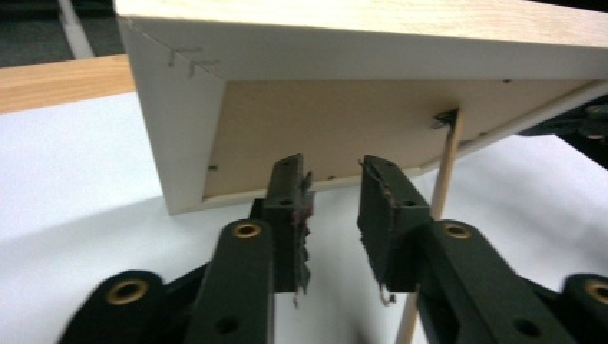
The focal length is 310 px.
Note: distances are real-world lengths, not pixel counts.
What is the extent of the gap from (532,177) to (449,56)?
0.36 meters

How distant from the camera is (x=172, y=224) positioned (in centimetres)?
23.0

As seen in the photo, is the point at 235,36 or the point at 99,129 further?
the point at 99,129

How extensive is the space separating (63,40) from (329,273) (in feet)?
5.25

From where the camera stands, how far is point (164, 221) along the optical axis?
23.0 centimetres

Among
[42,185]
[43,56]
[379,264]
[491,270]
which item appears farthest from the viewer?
[43,56]

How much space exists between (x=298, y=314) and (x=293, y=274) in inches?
5.79

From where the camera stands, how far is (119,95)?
0.30 metres

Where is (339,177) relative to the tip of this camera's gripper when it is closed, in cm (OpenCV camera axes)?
(2.1, -0.3, 15.6)

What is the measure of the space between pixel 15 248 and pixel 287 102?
0.21m

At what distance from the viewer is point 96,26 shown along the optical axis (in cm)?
141.9

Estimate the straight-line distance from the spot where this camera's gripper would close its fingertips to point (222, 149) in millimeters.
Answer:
66

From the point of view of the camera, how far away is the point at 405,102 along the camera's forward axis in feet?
0.51

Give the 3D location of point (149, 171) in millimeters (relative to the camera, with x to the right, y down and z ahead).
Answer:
(-126, -1, 254)

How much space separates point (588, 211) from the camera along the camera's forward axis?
35.5 cm

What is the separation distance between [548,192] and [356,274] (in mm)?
281

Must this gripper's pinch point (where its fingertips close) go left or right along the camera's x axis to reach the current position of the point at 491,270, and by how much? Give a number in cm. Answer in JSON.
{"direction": "right", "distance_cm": 2.7}

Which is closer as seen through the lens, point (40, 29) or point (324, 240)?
point (324, 240)

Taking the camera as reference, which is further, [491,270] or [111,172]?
[111,172]

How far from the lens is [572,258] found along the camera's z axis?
30.2cm

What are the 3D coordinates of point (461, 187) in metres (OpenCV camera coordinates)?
(0.168, 0.016, 0.332)

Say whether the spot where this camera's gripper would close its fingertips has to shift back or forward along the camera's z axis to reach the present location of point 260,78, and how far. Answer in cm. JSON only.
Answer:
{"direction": "back", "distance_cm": 2.4}

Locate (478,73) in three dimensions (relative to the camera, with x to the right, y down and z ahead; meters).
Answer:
(0.068, -0.039, 0.122)

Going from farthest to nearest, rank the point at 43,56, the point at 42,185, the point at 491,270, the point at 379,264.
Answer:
the point at 43,56 → the point at 42,185 → the point at 379,264 → the point at 491,270

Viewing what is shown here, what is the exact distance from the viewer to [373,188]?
0.09 m

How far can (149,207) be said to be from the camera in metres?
0.23

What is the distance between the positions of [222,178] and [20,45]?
1557 mm
